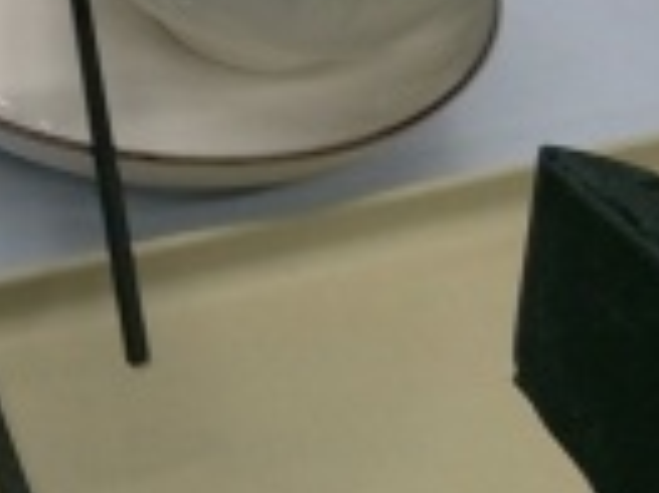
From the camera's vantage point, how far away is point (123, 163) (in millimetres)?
232

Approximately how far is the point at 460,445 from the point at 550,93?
131 millimetres

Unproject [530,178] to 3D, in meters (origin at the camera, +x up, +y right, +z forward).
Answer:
(0.017, 0.048, 0.285)

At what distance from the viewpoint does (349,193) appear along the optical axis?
28.2 cm

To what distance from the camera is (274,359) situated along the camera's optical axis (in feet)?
0.784

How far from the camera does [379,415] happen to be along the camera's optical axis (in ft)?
0.775

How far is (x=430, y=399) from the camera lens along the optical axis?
24.2 centimetres

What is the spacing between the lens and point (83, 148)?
0.752 feet

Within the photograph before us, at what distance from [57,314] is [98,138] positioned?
3.9 cm

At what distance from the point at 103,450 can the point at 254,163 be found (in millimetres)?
69

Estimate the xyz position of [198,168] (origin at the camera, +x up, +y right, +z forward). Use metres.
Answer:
(0.017, -0.028, 0.236)

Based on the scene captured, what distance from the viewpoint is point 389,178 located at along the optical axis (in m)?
0.290

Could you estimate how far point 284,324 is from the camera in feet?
0.806

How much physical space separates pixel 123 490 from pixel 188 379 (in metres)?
0.030

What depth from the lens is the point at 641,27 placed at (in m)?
0.365

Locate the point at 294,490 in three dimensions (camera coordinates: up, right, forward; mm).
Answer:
(-47, -8, 219)
